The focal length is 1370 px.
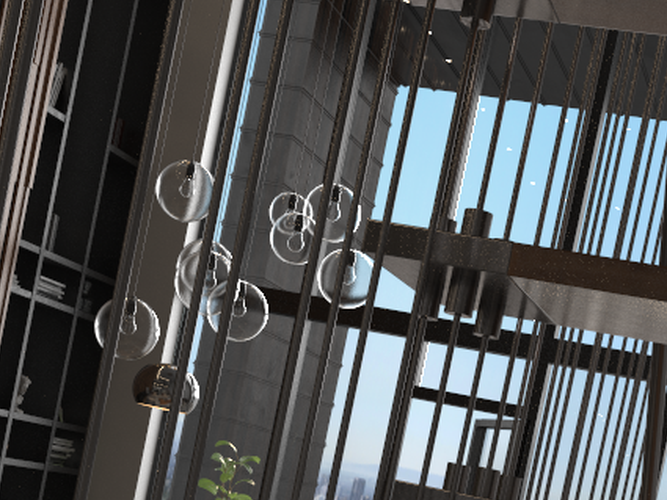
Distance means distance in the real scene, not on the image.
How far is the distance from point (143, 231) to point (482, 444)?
108 inches

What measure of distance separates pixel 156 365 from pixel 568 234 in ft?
10.9

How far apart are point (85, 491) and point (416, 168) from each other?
29.3ft

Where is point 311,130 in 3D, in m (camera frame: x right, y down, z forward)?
(-0.14, -0.78, 9.91)

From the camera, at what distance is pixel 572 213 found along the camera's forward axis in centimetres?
905

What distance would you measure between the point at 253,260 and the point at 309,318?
0.63 meters

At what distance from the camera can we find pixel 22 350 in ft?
29.0

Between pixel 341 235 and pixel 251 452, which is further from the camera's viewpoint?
pixel 251 452

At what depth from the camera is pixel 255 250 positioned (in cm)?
985

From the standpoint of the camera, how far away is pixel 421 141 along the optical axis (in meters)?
9.62

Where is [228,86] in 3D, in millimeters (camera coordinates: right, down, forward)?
(-700, -1068, 10067)

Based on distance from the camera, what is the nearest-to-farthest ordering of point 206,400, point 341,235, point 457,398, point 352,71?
point 206,400 < point 352,71 < point 341,235 < point 457,398

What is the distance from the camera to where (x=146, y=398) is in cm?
672

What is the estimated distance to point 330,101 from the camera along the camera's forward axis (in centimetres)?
991

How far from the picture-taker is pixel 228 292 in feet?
2.75

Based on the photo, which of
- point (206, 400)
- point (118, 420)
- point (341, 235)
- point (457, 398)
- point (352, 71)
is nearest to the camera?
point (206, 400)

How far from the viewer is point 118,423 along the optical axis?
961cm

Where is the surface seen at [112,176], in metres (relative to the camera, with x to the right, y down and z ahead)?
(-1.50, -0.46, 9.98)

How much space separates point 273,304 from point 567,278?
842cm

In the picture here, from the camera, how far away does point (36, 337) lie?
940cm

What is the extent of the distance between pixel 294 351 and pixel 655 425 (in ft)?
5.01

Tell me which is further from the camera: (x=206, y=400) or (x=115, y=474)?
(x=115, y=474)
